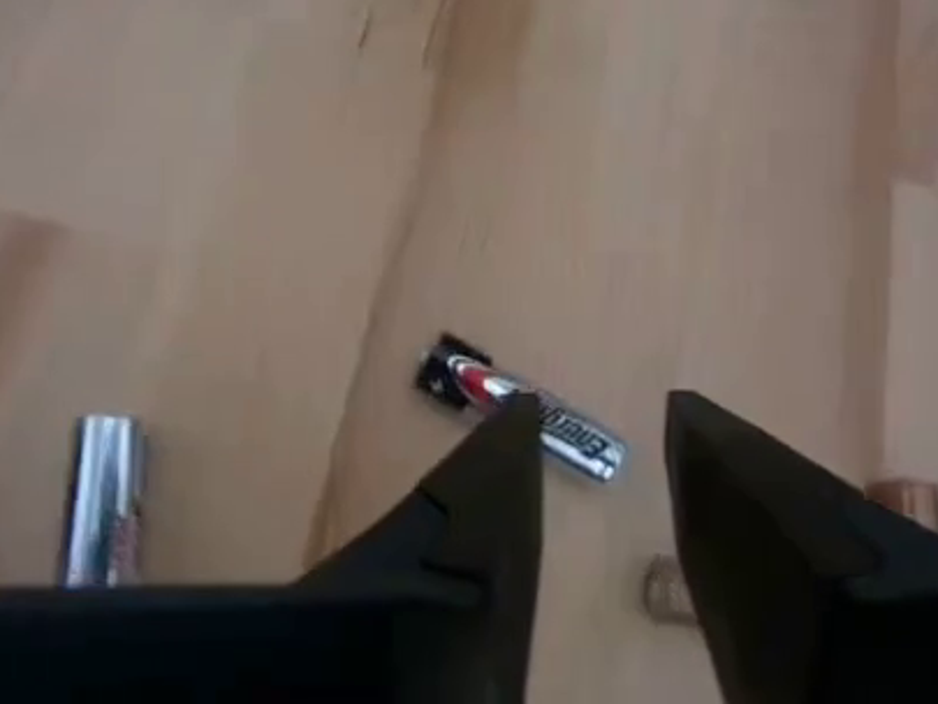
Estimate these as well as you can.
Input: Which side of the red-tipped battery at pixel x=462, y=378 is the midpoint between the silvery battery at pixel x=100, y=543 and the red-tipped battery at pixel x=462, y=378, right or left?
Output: left
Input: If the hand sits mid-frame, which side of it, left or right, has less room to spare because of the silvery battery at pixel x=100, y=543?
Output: left
